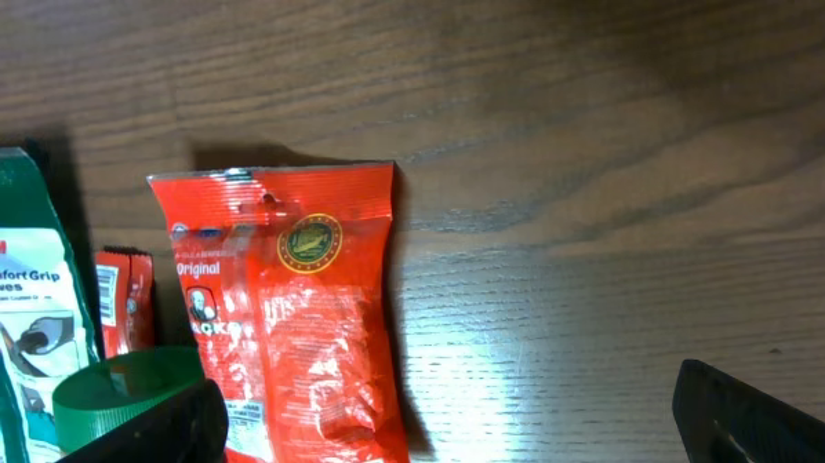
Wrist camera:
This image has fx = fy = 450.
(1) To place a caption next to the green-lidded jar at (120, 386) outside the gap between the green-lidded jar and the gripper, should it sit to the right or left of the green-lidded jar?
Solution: Left
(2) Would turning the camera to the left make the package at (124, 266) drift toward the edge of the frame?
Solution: No
